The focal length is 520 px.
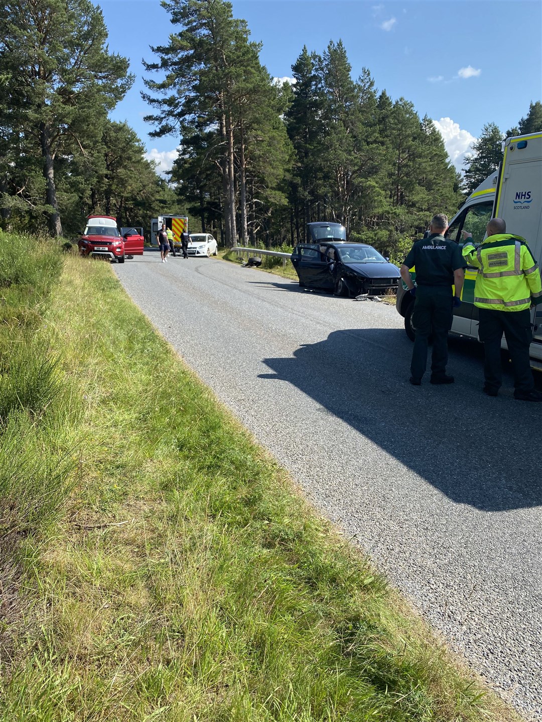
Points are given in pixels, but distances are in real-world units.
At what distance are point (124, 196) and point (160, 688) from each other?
72400 mm

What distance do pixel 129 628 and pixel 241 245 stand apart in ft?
116

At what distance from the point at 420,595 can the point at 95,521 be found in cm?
182

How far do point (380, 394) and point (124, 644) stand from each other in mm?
4539

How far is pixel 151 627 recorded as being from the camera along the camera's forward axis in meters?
2.16

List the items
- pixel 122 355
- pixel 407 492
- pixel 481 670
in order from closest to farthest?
pixel 481 670 < pixel 407 492 < pixel 122 355

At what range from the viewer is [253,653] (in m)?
2.11

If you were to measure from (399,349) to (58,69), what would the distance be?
105 feet

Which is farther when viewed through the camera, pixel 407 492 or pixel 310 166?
pixel 310 166

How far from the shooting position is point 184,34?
3209 centimetres

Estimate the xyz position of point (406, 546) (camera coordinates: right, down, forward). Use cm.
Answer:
(83, 114, 321)

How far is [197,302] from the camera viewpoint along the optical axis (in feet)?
42.2

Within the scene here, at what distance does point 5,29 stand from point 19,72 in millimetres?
2123

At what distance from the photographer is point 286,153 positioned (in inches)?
1753

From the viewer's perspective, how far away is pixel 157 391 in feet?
17.3

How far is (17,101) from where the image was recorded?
30.5 metres

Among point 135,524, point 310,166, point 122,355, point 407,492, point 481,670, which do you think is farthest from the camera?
point 310,166

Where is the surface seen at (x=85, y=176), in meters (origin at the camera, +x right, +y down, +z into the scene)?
(-13.66, -13.59, 38.50)

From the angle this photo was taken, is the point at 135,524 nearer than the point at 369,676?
No

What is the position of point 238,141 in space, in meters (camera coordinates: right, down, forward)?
(-2.52, -17.11, 40.72)

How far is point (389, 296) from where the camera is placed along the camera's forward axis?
14648 mm

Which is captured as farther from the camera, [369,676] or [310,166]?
[310,166]

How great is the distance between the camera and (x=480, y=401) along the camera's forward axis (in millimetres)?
5906
